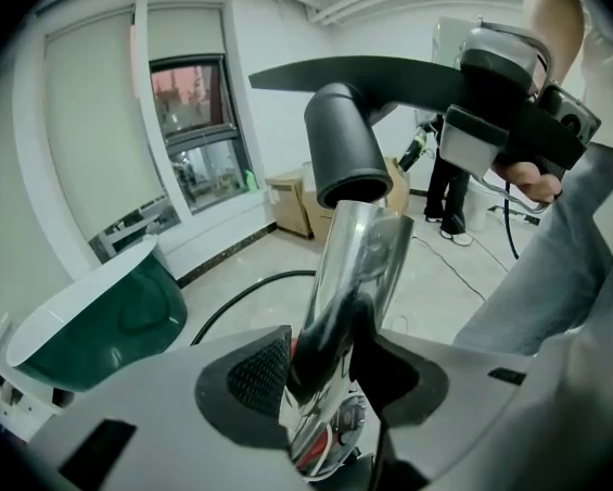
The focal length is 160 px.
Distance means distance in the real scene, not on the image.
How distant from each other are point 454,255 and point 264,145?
1.81 meters

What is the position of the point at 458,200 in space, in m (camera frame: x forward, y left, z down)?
(0.997, -1.233, -0.374)

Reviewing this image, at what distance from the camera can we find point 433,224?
125.3 centimetres

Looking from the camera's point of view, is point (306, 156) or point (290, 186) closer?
point (290, 186)

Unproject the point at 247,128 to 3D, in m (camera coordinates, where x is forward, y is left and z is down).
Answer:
(1.307, 0.562, -1.082)

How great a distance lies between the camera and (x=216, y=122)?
1.25 metres

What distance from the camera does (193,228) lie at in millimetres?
1190

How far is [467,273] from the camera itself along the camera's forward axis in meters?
0.76

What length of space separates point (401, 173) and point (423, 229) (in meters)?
0.56

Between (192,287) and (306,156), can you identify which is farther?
(306,156)

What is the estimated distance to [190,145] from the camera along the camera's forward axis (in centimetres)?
115.1

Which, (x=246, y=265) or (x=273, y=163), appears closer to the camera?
(x=246, y=265)

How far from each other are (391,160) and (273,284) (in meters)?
1.07

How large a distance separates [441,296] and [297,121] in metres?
1.99

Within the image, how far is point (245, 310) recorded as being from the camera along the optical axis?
0.93 metres

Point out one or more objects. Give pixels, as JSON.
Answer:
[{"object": "chrome vacuum wand", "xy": [353, 280]}]

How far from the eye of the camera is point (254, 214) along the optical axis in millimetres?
1543

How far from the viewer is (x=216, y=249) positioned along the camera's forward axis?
53.75 inches
